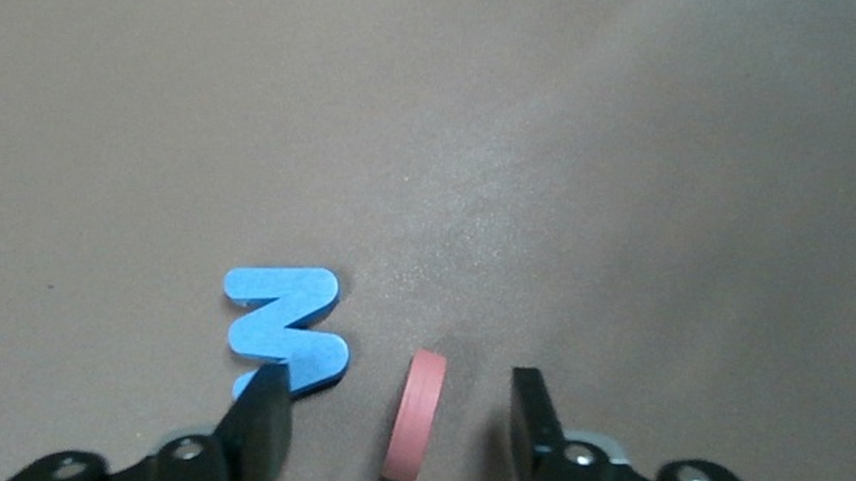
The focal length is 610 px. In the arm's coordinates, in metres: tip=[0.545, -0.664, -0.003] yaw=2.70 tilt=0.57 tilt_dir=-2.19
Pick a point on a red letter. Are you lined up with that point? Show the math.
Red letter: at (414, 416)
Spot straight below the gripper: (399, 413)
Gap right in the image: about 0.002 m
Gap up in the image: about -0.005 m
Image right, in the arm's axes = (cos(yaw), sin(yaw)) = (cos(2.70), sin(2.70)) = (-0.904, 0.427)
Image up, in the arm's axes = (-sin(yaw), cos(yaw)) = (-0.427, -0.904)
Move = gap right * image right + gap up * image up = 0.002 * (-0.904, 0.427) + (-0.005) * (-0.427, -0.904) = (0.000, 0.005) m
Target = tip + move = (0.545, -0.664) + (0.000, 0.005) = (0.545, -0.659) m
Distance to move = sqrt(0.000^2 + 0.005^2) = 0.005 m
Lined up (within 0.02 m)? 0.005 < 0.02, so yes
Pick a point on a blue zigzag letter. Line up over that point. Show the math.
Blue zigzag letter: at (287, 332)
Spot straight below the gripper: (399, 413)
Gap right in the image: about -0.031 m
Gap up in the image: about 0.019 m
Image right, in the arm's axes = (cos(yaw), sin(yaw)) = (cos(2.70), sin(2.70)) = (-0.904, 0.427)
Image up, in the arm's axes = (-sin(yaw), cos(yaw)) = (-0.427, -0.904)
Move = gap right * image right + gap up * image up = -0.031 * (-0.904, 0.427) + 0.019 * (-0.427, -0.904) = (0.020, -0.030) m
Target = tip + move = (0.545, -0.664) + (0.020, -0.030) = (0.565, -0.694) m
Distance to move = sqrt(0.020^2 + (-0.030)^2) = 0.036 m
Lined up to begin with (within 0.02 m)? 0.036 >= 0.02, so no
